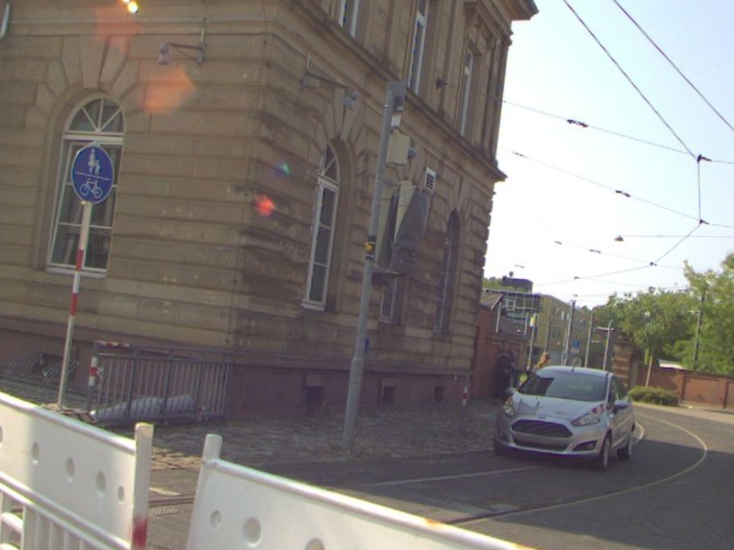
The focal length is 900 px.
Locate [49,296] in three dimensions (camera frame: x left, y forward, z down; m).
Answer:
(4.90, 13.95, 0.33)

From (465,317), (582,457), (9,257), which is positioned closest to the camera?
(582,457)

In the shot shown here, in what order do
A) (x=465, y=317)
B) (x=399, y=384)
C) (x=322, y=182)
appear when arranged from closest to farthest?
1. (x=322, y=182)
2. (x=399, y=384)
3. (x=465, y=317)

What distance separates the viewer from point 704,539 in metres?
8.28

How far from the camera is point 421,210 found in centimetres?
1175

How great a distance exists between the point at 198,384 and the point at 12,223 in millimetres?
4320

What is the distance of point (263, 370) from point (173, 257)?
6.75ft

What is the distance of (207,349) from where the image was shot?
11.7 metres

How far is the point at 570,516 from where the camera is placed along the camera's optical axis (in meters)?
8.61

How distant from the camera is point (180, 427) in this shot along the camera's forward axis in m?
11.1

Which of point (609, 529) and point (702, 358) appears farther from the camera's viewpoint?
point (702, 358)

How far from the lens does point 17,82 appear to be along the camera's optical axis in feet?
47.9

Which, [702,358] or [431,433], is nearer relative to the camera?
[431,433]

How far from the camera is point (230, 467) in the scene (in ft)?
29.7

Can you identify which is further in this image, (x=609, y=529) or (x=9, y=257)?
(x=9, y=257)

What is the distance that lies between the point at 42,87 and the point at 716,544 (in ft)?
38.0

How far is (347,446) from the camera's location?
11383mm

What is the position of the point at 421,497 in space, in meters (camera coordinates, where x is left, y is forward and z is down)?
(-0.54, 8.72, 2.10)

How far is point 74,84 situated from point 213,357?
16.1 ft

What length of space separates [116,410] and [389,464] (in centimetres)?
319

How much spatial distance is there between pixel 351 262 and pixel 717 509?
7.58 m

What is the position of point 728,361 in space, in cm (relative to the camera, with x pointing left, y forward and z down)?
(-2326, 5803, 542)

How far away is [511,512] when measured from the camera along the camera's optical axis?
8592mm
